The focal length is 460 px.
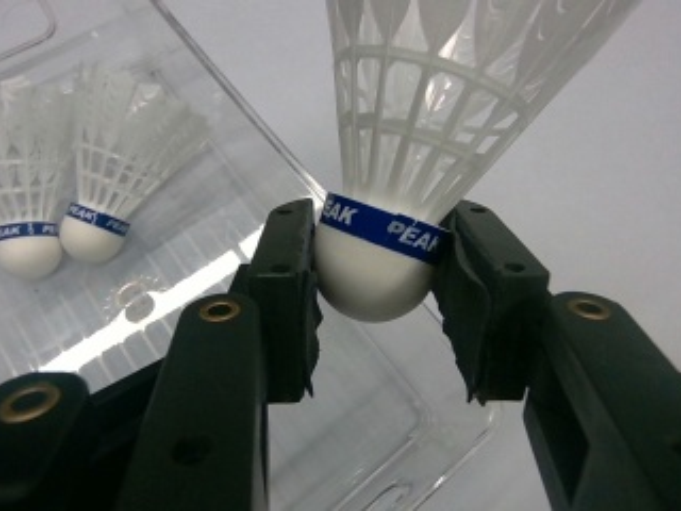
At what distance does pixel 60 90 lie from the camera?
199 mm

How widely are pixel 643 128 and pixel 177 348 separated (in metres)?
0.305

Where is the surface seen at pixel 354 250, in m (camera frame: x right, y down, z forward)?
(0.003, -0.001, 0.097)

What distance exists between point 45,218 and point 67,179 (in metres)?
0.019

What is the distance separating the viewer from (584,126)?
0.271 m

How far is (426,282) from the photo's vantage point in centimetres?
10.3

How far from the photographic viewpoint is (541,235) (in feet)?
0.792

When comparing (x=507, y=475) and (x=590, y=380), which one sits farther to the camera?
(x=507, y=475)

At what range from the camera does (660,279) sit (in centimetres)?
23.6

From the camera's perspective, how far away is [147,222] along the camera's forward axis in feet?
0.754

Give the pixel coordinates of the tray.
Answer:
[213,128]

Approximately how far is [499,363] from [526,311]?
0.035ft

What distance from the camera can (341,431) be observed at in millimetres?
198

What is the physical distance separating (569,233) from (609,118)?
0.288 ft

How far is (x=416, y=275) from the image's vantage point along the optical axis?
0.325ft

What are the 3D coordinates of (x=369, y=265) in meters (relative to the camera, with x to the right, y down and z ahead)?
(0.006, 0.002, 0.097)

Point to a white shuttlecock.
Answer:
(426,118)

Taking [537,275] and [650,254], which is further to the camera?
[650,254]

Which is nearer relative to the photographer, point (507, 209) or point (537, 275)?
point (537, 275)
